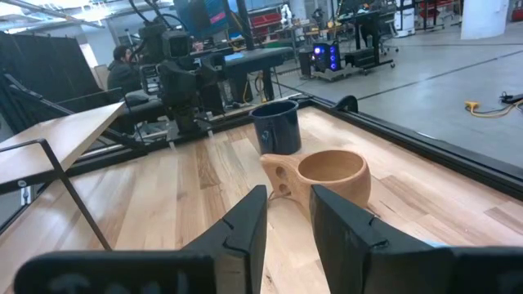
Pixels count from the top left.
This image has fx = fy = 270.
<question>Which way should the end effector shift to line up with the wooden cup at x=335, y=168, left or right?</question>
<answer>The wooden cup at x=335, y=168? right.</answer>
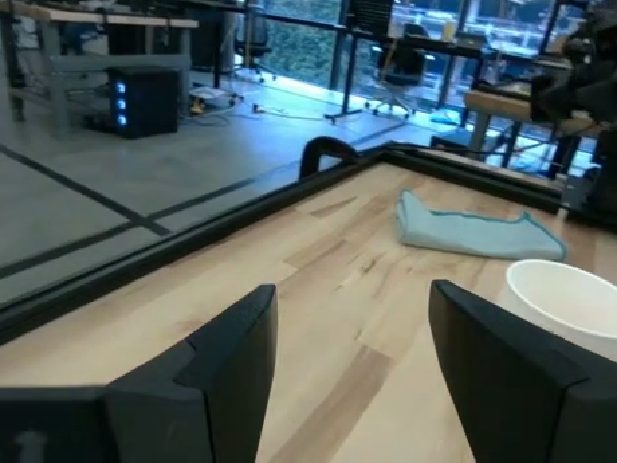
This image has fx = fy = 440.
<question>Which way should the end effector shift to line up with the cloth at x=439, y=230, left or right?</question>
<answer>The cloth at x=439, y=230? right.</answer>
